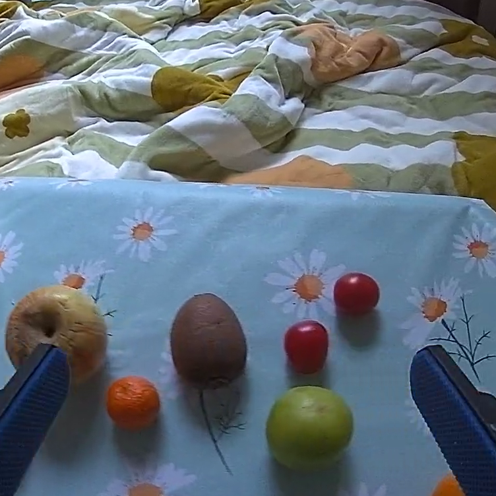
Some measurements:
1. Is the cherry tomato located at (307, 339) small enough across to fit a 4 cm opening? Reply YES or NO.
YES
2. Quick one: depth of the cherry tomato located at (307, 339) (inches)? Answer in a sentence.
In camera coordinates, the cherry tomato located at (307, 339) has a depth of 10 in.
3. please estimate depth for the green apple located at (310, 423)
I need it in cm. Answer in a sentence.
From the lens, the green apple located at (310, 423) is about 20 cm away.
